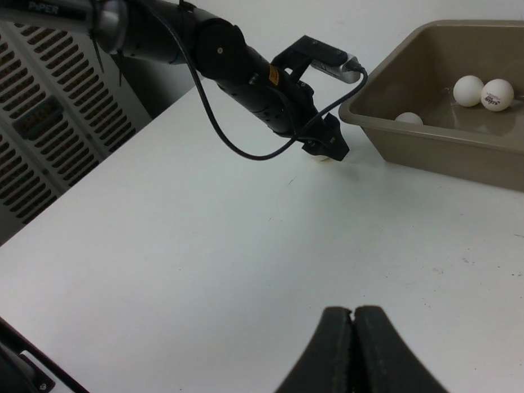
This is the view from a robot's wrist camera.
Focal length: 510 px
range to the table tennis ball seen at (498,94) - 64.8 centimetres
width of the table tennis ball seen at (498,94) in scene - 4.0 centimetres
